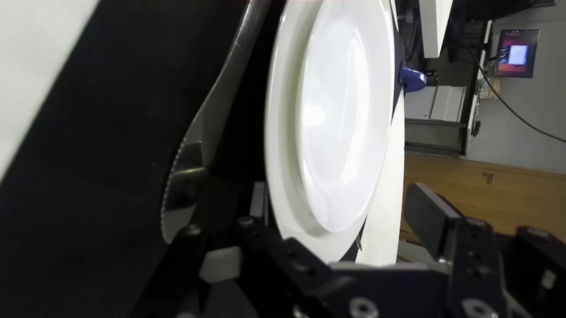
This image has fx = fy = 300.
Q1. Find the distance between pixel column 469, row 192 and the camera. Report lengths in feet. Roughly is fine. Reply in plain English.
A1. In camera coordinates, pixel column 469, row 192 has a depth of 11 ft.

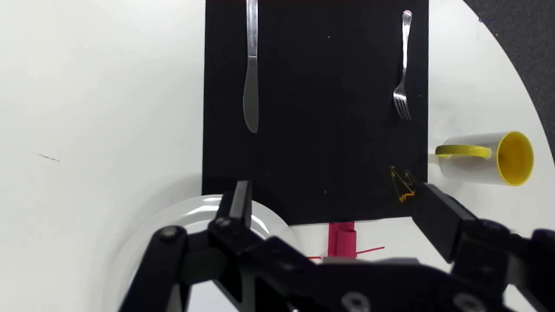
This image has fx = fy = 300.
Q2. Find the distance between the plates at pixel column 190, row 214 and the camera. Report lengths in feet. Roughly is fine. Reply in plain English.
A2. In camera coordinates, the plates at pixel column 190, row 214 has a depth of 1 ft.

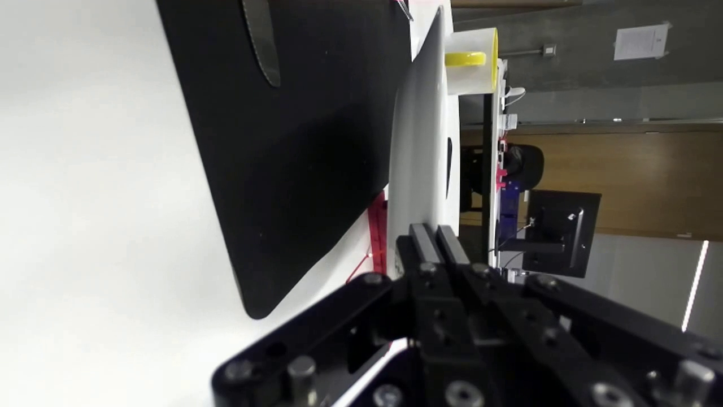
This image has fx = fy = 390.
Q3. Find the distance between pixel column 371, row 60 and the camera. Report lengths in feet. Roughly is fine. Reply in plain English.
A3. In camera coordinates, pixel column 371, row 60 has a depth of 1 ft.

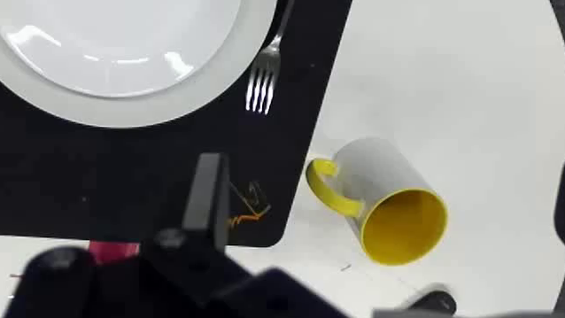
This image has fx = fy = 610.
Q4. Find the distance between the black rectangular mat at pixel column 67, row 174 and the camera. Report lengths in feet. Roughly is fine. Reply in plain English.
A4. In camera coordinates, the black rectangular mat at pixel column 67, row 174 has a depth of 2 ft.

